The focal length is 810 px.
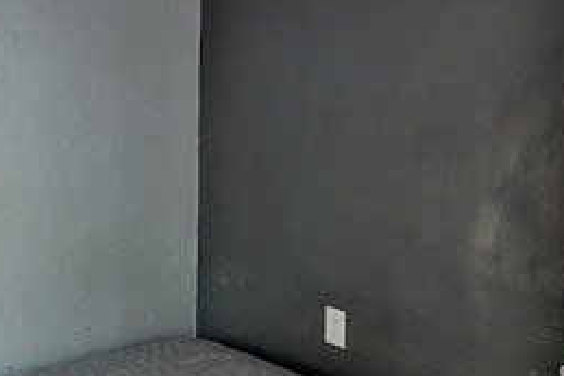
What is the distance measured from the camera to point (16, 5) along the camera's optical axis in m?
2.54

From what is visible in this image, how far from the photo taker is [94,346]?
2915 millimetres

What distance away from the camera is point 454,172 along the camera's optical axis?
241 cm

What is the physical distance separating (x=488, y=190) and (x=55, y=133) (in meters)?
1.40

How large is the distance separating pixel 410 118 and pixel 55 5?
1223mm

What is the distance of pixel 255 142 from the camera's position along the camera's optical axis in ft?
9.66

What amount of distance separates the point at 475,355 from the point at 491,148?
1.91 ft

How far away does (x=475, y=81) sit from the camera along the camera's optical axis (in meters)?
2.34

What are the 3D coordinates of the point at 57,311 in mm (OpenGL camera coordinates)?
(-776, -428, -2784)

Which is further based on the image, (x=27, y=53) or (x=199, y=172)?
(x=199, y=172)

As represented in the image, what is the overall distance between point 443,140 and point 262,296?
0.93 meters

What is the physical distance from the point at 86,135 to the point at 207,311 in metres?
0.86

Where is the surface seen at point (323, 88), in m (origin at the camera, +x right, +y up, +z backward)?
(0.13, 0.33, -2.71)

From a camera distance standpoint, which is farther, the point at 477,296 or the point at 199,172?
the point at 199,172

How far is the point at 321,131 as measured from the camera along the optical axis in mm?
2734

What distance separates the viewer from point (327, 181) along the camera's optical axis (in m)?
2.73

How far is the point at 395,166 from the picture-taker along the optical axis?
2543 mm

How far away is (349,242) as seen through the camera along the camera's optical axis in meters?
2.69

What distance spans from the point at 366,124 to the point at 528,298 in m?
0.69

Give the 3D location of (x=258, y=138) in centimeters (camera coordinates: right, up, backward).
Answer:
(-9, 18, -294)

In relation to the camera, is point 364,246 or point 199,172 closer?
point 364,246
